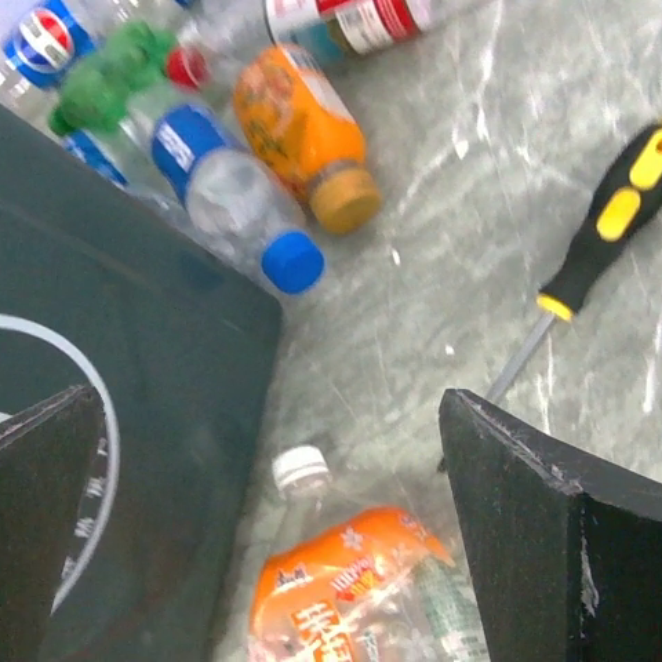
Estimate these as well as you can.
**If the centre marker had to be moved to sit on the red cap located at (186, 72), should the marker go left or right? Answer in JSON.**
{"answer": "left"}

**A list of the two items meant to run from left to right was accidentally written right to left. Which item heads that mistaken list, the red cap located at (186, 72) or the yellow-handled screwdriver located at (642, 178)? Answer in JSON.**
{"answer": "the yellow-handled screwdriver"}

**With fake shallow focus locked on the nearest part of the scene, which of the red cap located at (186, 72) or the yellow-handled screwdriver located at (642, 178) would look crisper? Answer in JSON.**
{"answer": "the yellow-handled screwdriver"}

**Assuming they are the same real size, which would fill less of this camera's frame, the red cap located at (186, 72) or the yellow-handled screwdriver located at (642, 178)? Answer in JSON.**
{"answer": "the red cap"}

